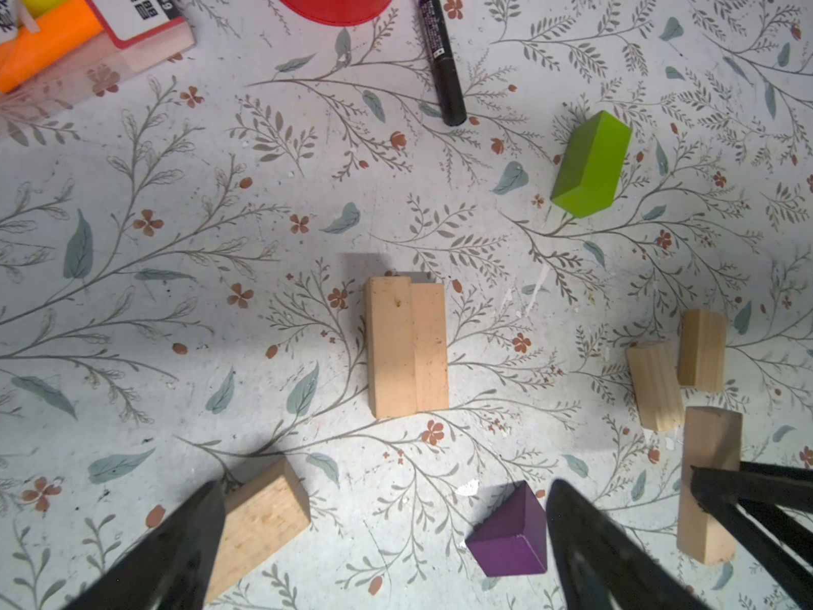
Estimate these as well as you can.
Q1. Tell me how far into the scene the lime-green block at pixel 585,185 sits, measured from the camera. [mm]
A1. 240 mm

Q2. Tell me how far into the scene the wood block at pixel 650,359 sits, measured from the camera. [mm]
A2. 261 mm

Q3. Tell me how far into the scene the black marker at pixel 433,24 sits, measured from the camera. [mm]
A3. 235 mm

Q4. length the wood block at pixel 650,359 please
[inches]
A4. 2.4 in

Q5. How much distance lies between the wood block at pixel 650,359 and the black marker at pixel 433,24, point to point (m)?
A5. 0.277 m

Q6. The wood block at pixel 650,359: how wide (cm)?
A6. 3.3 cm

